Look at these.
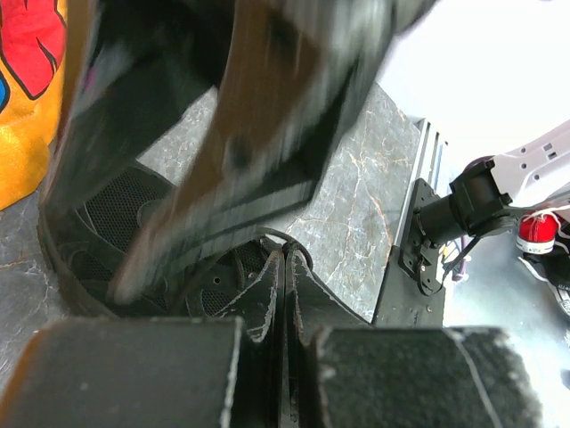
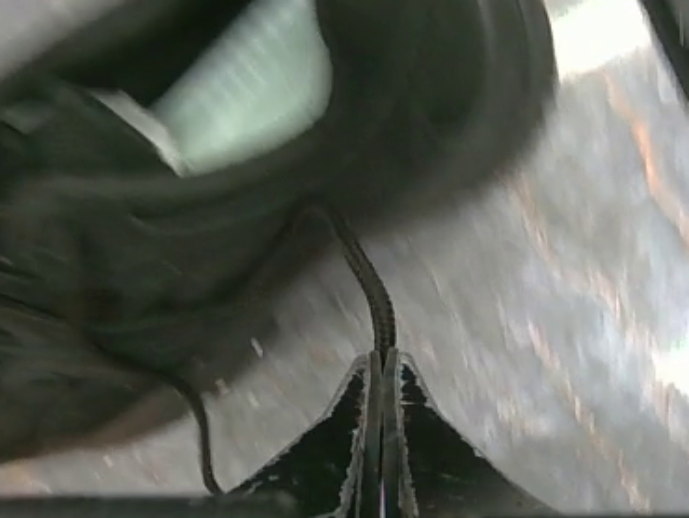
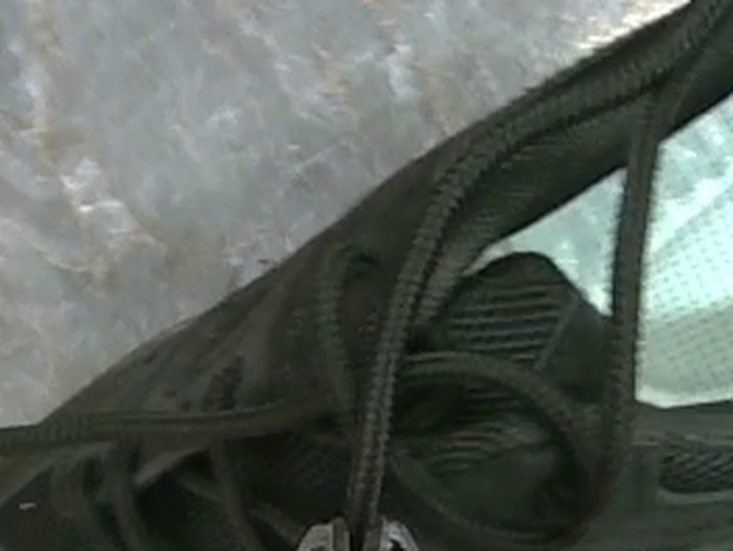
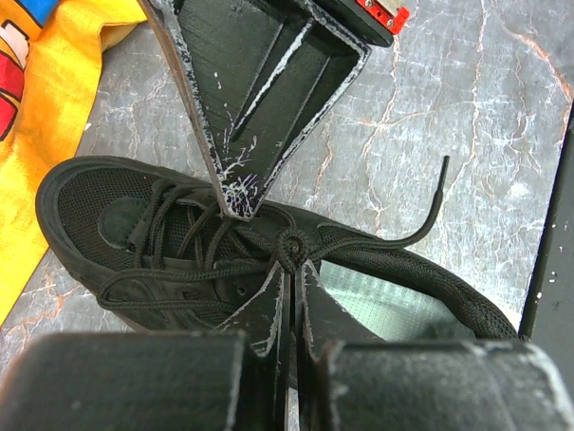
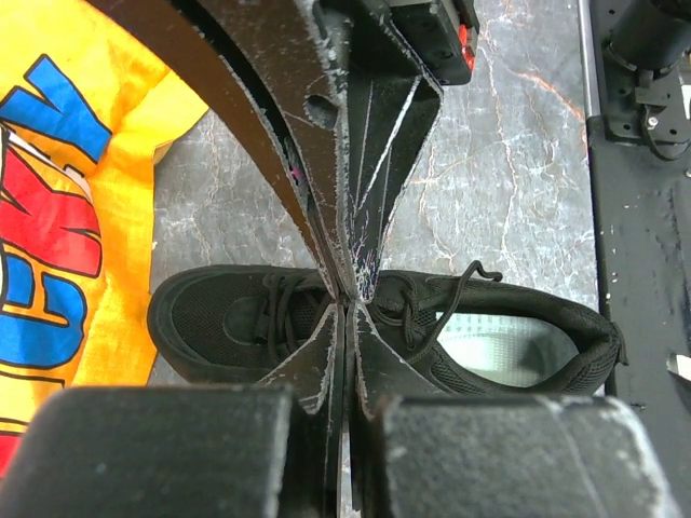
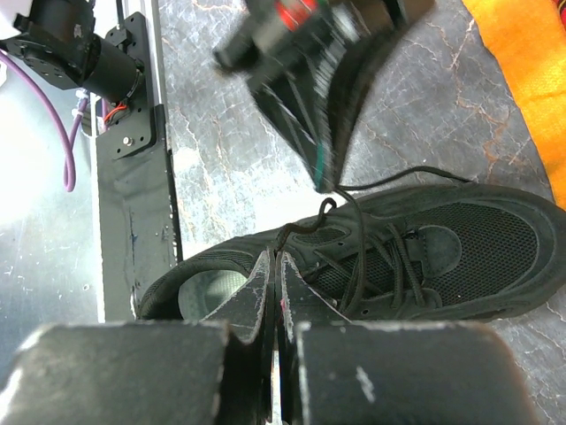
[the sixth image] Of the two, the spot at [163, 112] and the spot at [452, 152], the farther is the spot at [163, 112].
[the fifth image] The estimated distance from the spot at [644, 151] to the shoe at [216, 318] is 15.0 inches.
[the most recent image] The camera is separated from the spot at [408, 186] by 10.8 inches.
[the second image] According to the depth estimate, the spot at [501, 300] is 9.9 inches from the camera.
